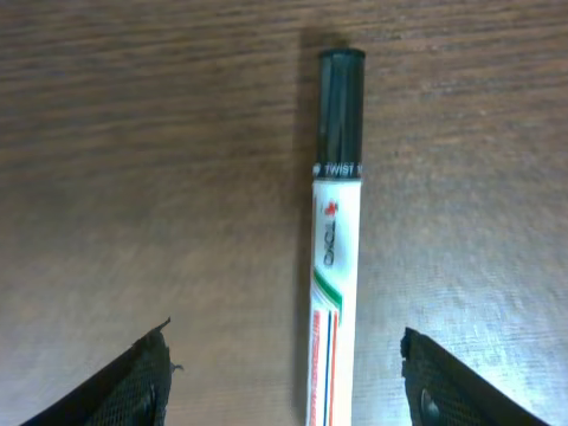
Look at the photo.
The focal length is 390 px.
depth reading for the surface at x=19, y=273	13.9 cm
the surface at x=523, y=202 depth estimate	13.1 cm
the surface at x=560, y=307 camera range	13.6 cm
